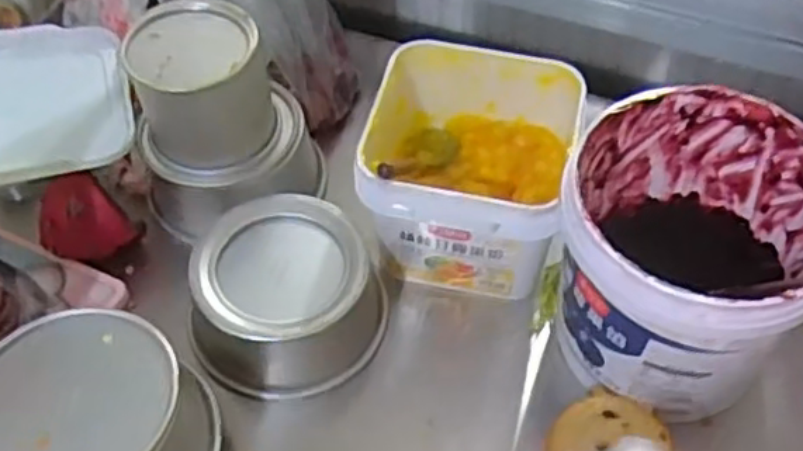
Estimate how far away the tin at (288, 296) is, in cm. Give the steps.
Edge pixels: (284, 193), (284, 399)
Actual span: about 16.6 cm
Apparent span = 399 - 193 = 206 px
Focal length: about 860 px
Distance from the camera = focal length * actual span / apparent span = 860 * 16.6 / 206 = 69.3 cm
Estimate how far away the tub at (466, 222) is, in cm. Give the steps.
Edge pixels: (487, 48), (436, 287)
Actual span: about 20.7 cm
Apparent span = sqrt((487 - 436)^2 + (287 - 48)^2) = 244 px
Distance from the camera = focal length * actual span / apparent span = 860 * 20.7 / 244 = 73.0 cm
